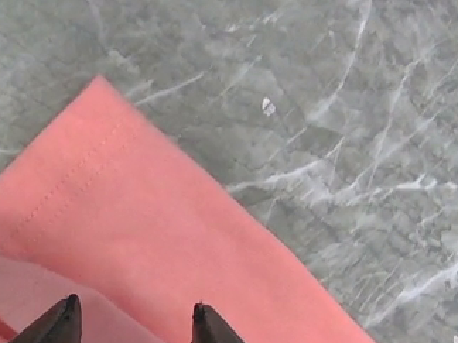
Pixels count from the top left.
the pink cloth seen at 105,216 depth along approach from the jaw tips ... 6 centimeters.
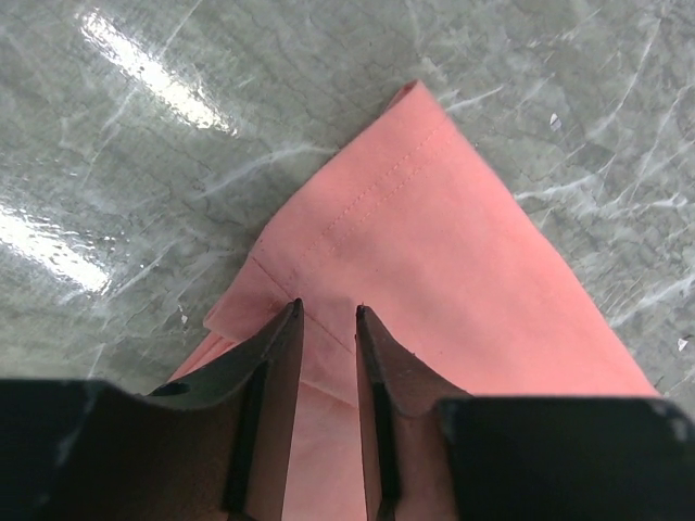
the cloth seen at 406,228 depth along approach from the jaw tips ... 4 centimeters.
